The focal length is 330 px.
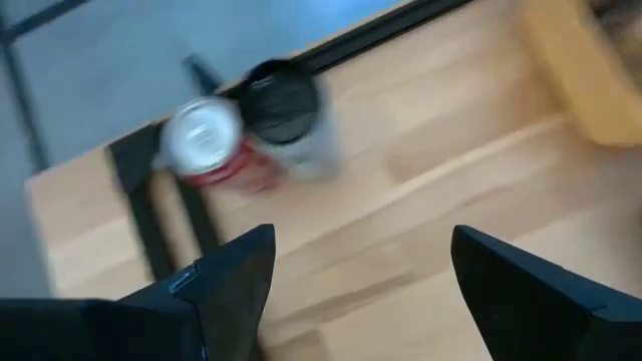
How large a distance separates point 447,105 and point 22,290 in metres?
1.670

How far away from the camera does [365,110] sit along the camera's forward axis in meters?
0.349

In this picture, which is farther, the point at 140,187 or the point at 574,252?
the point at 140,187

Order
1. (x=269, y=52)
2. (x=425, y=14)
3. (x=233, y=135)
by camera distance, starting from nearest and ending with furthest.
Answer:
(x=233, y=135) → (x=425, y=14) → (x=269, y=52)

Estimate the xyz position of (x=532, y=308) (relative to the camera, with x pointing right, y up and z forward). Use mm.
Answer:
(44, -26, 67)

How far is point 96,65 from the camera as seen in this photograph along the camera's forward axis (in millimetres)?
1373

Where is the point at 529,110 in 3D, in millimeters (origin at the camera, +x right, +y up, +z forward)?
(212, 76, 332)

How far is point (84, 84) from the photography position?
4.481 ft

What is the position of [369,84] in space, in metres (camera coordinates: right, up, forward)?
(0.050, 0.108, 0.353)

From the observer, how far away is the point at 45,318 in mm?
36

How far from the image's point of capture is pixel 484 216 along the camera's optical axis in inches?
12.64

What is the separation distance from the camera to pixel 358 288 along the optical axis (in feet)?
1.061

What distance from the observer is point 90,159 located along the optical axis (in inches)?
14.65

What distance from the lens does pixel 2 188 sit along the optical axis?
1330 mm

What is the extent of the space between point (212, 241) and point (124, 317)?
31.2 centimetres

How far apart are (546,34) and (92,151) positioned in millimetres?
491

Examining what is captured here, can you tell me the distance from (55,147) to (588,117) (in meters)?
1.713

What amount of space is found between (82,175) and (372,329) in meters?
0.363

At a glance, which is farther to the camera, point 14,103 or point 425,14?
point 14,103

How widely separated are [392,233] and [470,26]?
0.240 m

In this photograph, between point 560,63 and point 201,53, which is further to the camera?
point 201,53

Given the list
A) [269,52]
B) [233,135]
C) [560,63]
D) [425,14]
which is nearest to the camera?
[233,135]

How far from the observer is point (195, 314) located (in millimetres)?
58
